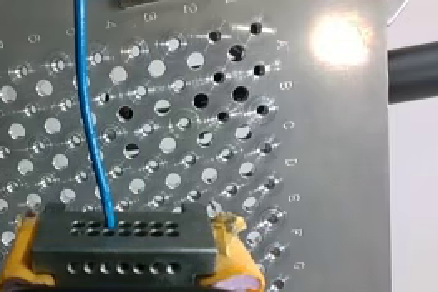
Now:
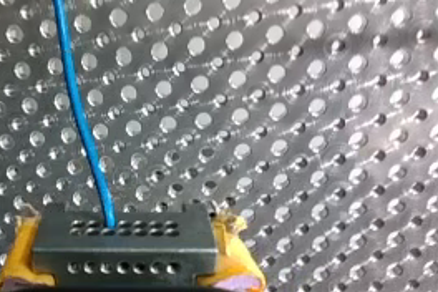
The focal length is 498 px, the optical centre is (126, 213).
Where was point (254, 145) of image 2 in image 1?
out of view
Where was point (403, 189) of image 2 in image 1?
out of view
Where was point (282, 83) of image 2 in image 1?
out of view
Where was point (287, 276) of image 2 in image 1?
out of view
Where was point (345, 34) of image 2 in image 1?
out of view
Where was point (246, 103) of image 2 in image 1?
out of view
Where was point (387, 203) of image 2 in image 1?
out of view
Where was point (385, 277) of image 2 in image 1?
out of view
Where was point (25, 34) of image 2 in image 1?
out of view
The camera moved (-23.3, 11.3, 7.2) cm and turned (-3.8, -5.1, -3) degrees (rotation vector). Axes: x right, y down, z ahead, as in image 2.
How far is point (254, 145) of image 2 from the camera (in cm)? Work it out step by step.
In image 1: out of view, so can't triangulate
Estimated depth ≈ 28.0 cm
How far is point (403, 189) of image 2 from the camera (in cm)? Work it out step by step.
In image 1: out of view, so can't triangulate
Estimated depth ≈ 27.5 cm
